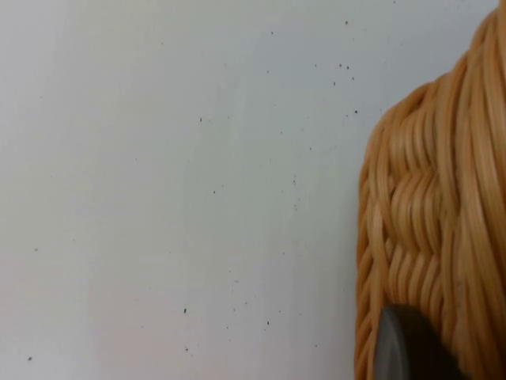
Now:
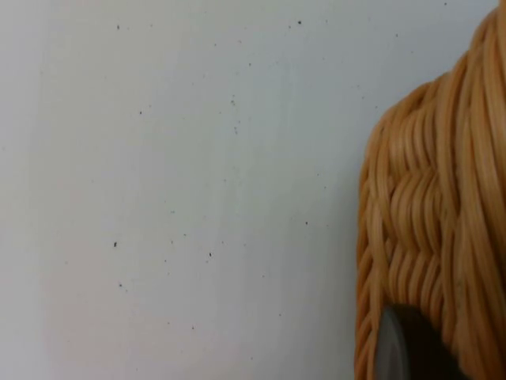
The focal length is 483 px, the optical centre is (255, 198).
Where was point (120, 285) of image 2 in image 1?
[187, 349]
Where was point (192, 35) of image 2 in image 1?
[262, 124]
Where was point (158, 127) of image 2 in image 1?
[229, 205]
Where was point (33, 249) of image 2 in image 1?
[116, 313]
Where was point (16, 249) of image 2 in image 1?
[102, 313]
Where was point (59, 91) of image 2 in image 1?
[149, 173]
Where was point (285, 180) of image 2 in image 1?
[340, 254]
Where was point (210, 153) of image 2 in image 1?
[273, 229]
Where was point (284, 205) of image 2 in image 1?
[339, 278]
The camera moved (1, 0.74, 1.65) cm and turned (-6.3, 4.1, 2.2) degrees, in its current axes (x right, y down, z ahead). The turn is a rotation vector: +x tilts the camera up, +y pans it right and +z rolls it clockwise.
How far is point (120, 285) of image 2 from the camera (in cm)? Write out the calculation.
In image 1: (187, 349)
Lens distortion: small
Without the rotation = (187, 349) rotated by (6.3, -4.1, -2.2) degrees = (159, 297)
Disparity in x = 159 - 120 = 39 px
Pixels from centre = 159 - 255 = -96 px
Depth = (focal length × move right - pixels from centre × move ahead) / disparity = (483 × 1 - (-96) × 1.65) / 39 = (483 - (-158.4)) / 39 = 641.4 / 39 = 16.4 cm
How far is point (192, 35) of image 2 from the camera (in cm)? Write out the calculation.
In image 1: (262, 124)
Lens distortion: small
Without the rotation = (262, 124) rotated by (6.3, -4.1, -2.2) degrees = (223, 69)
Disparity in y = 69 - 35 = 34 px
Pixels from centre = 69 - 198 = -129 px
Depth = (focal length × move down - pixels from centre × move ahead) / disparity = (483 × 0.74 - (-129) × 1.65) / 34 = (357.42 - (-212.85)) / 34 = 570.27 / 34 = 16.8 cm
